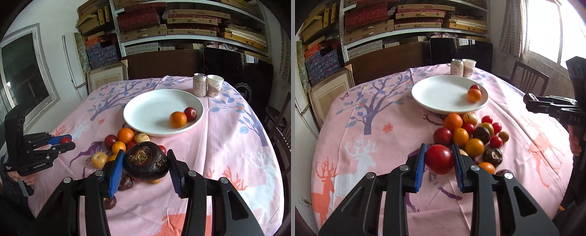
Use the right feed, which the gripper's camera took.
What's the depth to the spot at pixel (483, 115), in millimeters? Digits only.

315

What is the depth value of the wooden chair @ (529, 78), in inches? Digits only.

26.8

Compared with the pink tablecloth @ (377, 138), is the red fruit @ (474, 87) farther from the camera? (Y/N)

Y

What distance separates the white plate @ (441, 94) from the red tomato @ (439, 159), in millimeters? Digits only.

316

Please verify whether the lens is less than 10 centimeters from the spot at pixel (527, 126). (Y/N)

N

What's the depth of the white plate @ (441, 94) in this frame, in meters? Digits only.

0.387

